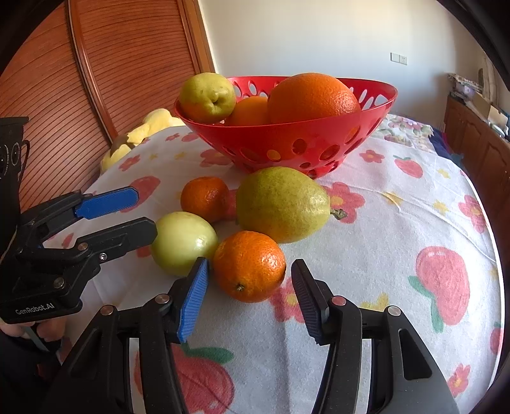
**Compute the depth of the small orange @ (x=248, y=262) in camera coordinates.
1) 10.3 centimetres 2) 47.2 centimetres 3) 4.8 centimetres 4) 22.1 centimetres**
1

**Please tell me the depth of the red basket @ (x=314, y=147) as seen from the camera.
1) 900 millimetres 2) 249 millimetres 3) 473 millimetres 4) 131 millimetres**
4

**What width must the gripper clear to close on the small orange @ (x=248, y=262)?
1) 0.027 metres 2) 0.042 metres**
2

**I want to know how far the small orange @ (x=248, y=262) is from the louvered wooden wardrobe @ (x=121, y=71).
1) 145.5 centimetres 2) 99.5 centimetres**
2

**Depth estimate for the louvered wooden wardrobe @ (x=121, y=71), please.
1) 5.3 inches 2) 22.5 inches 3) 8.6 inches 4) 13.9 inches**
2

